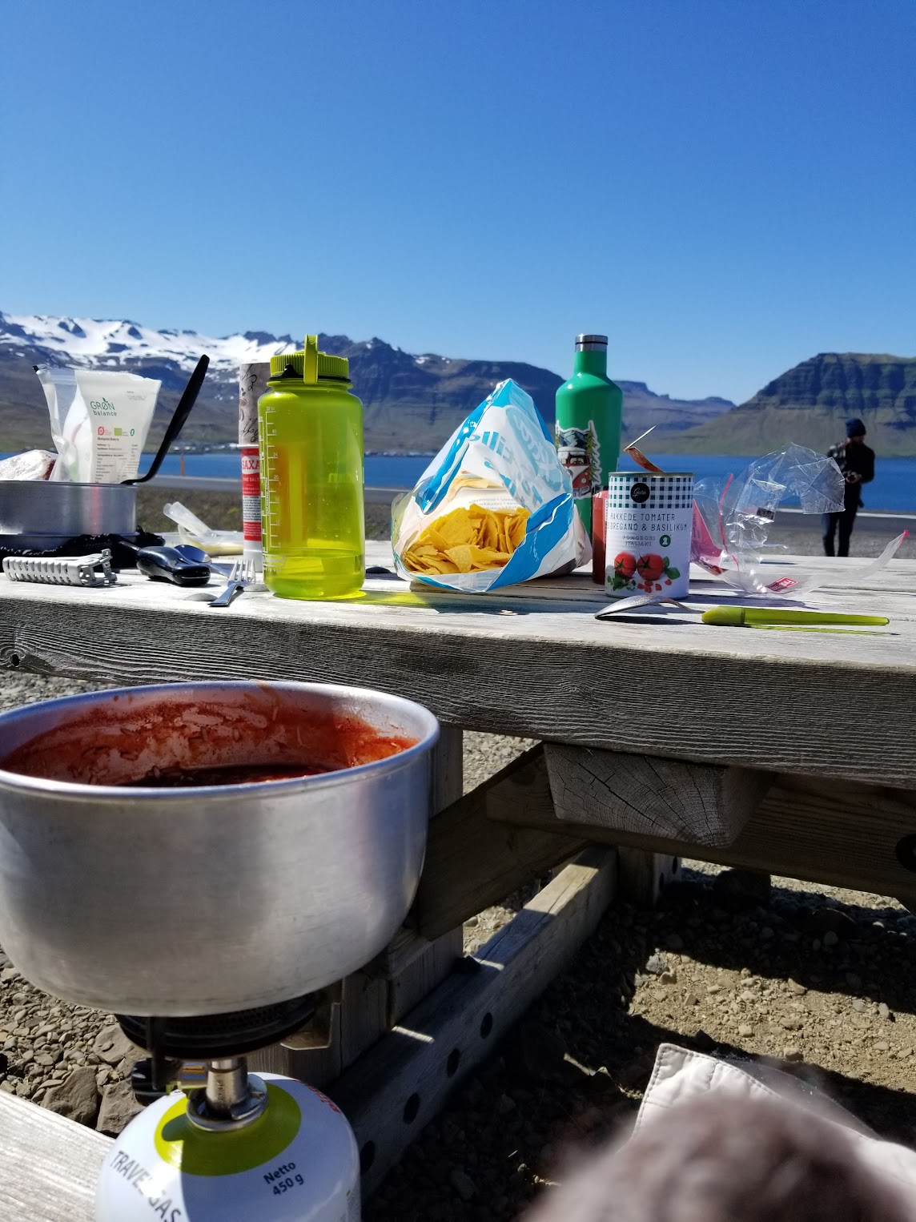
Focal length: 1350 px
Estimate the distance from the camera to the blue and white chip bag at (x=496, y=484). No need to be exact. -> Approx. 121 centimetres
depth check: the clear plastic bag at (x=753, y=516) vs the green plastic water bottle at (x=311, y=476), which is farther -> The clear plastic bag
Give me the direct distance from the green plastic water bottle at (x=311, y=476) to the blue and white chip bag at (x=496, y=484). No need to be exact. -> Approx. 18 centimetres
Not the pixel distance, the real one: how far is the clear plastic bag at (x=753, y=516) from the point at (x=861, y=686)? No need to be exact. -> Approx. 46 centimetres
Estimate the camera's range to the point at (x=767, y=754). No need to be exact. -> Approx. 88 centimetres
